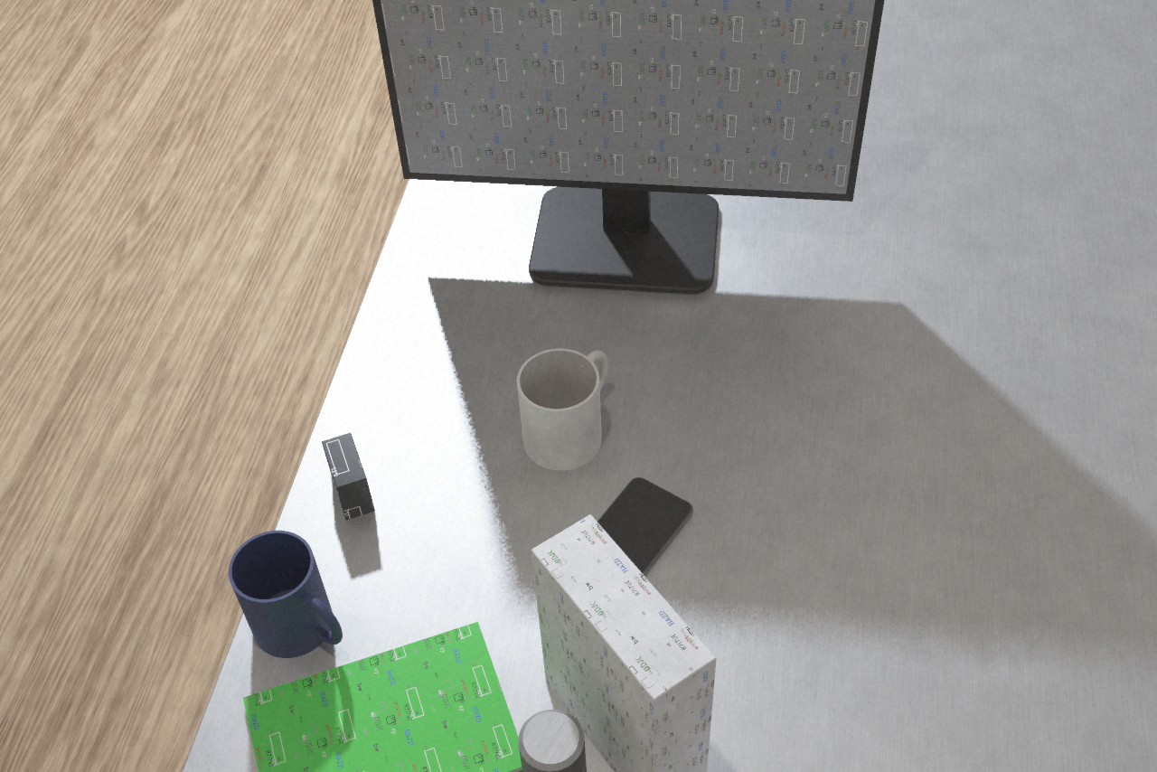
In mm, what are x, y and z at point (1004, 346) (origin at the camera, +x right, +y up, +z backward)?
(476, 44, -1505)

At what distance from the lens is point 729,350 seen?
1.52 meters

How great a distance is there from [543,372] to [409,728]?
1.295 feet

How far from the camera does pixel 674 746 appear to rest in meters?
1.08

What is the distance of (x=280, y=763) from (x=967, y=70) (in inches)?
49.94

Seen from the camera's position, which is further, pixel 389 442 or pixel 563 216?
pixel 563 216

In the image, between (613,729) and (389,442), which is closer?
(613,729)

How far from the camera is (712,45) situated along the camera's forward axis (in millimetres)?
1404

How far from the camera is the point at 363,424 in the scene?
146.6 centimetres

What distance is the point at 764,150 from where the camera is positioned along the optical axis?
150.1 centimetres

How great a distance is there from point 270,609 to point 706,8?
73.1 centimetres

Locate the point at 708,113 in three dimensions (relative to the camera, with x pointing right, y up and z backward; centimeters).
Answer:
(14.2, 29.8, -147.2)

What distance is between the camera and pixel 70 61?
303.7 centimetres

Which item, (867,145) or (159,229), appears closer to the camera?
(867,145)

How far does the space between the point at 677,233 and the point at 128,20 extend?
2.02 m

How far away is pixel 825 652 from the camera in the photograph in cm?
126.6

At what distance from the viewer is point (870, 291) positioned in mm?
1568
